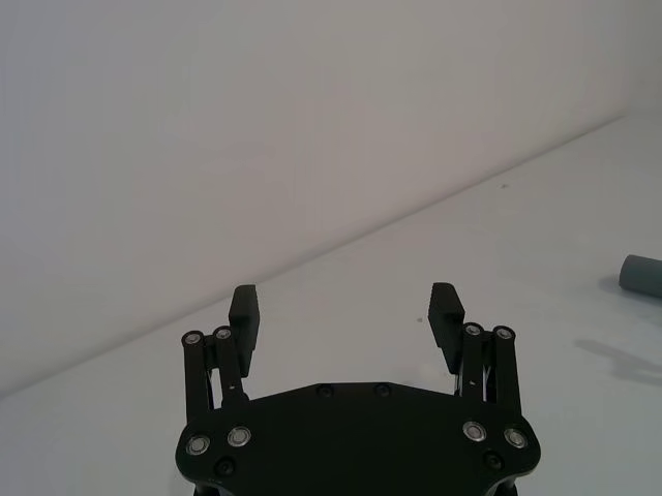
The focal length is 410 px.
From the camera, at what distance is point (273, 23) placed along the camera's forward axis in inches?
14.85

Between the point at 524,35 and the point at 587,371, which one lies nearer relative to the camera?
the point at 587,371

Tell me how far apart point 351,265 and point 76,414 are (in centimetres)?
30.1

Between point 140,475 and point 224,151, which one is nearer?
point 140,475

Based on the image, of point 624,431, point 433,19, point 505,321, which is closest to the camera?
point 624,431

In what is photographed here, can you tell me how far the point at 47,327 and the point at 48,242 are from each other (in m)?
0.09

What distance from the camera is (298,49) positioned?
1.304ft

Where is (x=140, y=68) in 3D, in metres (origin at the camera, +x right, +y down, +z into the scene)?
(-0.161, -0.154, 0.342)

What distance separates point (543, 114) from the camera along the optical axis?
1.990 feet

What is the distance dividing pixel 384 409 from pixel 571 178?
1.833 ft

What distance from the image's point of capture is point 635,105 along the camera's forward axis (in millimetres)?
714

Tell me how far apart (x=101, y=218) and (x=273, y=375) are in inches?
8.44

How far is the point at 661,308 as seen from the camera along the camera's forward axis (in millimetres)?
322

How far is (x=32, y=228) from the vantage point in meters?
0.35

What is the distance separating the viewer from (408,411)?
10.4 centimetres

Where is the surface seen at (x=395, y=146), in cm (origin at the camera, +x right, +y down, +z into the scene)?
(8.1, -12.8, 50.1)

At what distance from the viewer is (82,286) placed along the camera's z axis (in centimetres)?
39.1

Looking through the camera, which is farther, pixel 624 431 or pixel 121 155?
pixel 121 155

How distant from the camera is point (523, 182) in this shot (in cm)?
56.1

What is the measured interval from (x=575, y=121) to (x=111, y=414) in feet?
2.45

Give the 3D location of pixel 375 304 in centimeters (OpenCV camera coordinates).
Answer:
(4.4, 5.3, 39.5)

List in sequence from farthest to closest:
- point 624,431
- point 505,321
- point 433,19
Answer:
point 433,19
point 505,321
point 624,431

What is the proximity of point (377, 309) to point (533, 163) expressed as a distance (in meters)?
0.39
